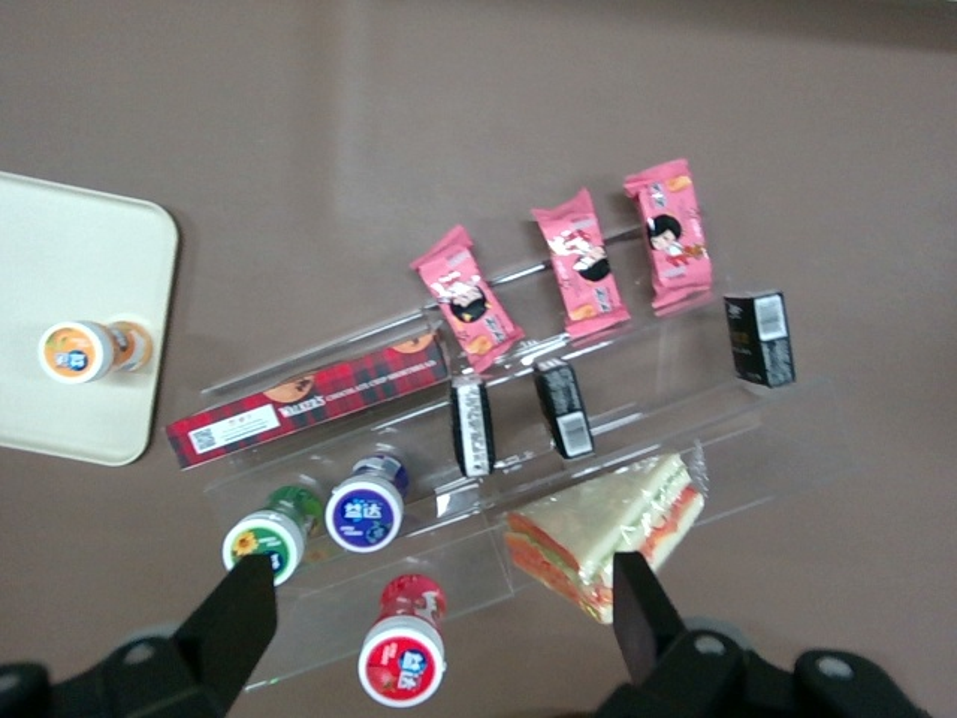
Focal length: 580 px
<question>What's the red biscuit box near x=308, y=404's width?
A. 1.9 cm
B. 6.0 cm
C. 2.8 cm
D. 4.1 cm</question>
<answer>D</answer>
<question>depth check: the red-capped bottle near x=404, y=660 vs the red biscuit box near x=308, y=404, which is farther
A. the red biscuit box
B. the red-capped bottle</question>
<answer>A</answer>
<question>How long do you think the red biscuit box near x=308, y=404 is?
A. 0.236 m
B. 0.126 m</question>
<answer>A</answer>
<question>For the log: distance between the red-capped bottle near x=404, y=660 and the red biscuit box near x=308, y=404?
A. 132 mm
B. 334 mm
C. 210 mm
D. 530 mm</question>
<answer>C</answer>
